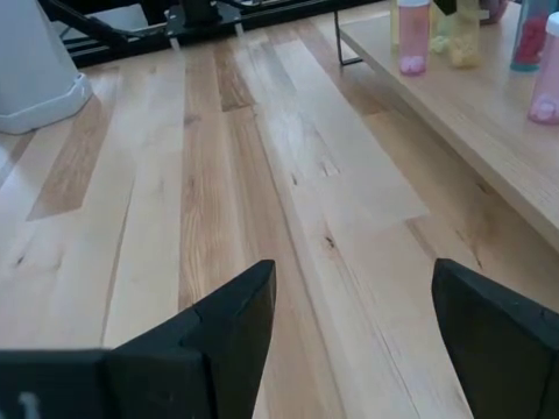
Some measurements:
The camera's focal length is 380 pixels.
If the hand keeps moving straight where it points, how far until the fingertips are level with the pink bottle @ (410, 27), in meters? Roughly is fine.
0.23 meters
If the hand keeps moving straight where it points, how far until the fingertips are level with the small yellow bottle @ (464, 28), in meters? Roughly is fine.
0.24 meters
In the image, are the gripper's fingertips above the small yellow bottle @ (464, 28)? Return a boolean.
False
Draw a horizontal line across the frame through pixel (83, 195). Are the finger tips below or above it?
Below
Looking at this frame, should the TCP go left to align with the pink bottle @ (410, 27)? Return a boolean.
False
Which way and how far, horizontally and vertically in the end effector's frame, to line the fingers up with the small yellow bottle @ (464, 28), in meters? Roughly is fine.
0.11 meters to the right; 0.09 meters up
